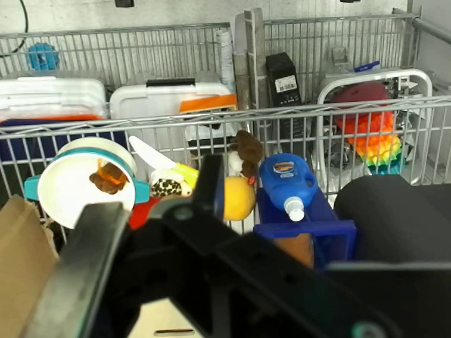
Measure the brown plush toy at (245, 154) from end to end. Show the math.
True size ~ 5.8 cm
Edge pixels: (238, 174), (252, 136)
Size in the image = sqrt((252 - 238)**2 + (174 - 136)**2) = 40 px
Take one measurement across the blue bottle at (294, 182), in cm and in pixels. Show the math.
True size ~ 7.0 cm
Edge pixels: (269, 197), (312, 173)
Size in the image = sqrt((312 - 269)**2 + (197 - 173)**2) = 49 px
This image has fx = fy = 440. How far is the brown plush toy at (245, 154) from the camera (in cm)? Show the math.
Depth = focal length * true size / size in the image = 440 * 5.8 / 40 = 63.8 cm
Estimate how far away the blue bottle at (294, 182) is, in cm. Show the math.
Depth = focal length * true size / size in the image = 440 * 7.0 / 49 = 62.9 cm
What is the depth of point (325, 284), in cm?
8.1
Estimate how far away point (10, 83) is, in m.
0.980
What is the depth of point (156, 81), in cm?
104.3
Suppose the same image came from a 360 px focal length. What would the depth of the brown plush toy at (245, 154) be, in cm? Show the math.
Depth = focal length * true size / size in the image = 360 * 5.8 / 40 = 52.2 cm
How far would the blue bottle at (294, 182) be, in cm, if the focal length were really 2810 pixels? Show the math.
Depth = focal length * true size / size in the image = 2810 * 7.0 / 49 = 401.4 cm
